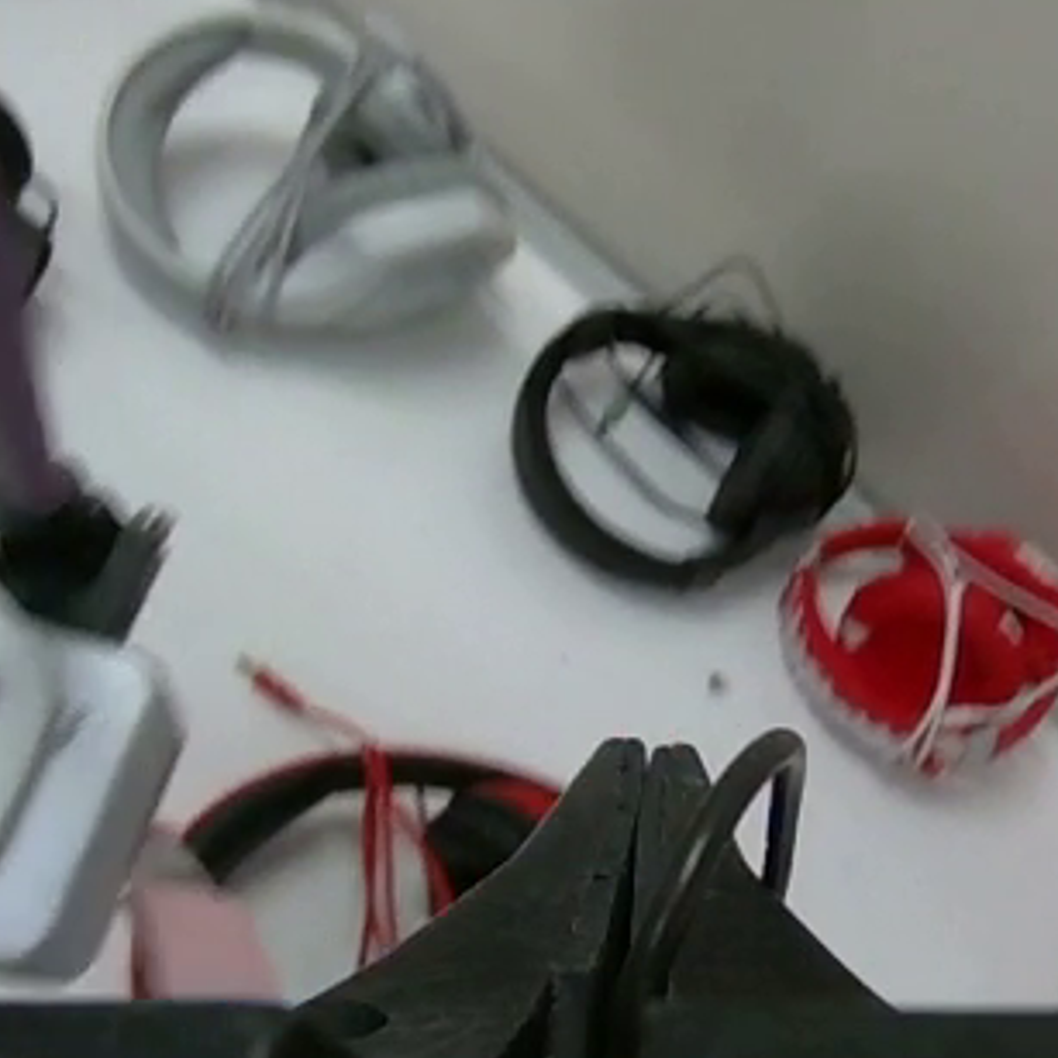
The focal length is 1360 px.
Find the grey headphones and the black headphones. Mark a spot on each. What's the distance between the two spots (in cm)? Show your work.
Grey headphones: at (380, 225), depth ≈ 62.9 cm
Black headphones: at (732, 380), depth ≈ 71.3 cm
Difference in the image plane ≈ 17.6 cm
Depth difference = 71.3 − 62.9 = 8.4 cm
Straight-line distance = √(difference in the image plane² + depth difference²) = √(17.6² + 8.4²) = 19.5 cm
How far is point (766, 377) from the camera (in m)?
0.709
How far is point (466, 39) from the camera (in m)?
0.821
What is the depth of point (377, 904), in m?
0.533
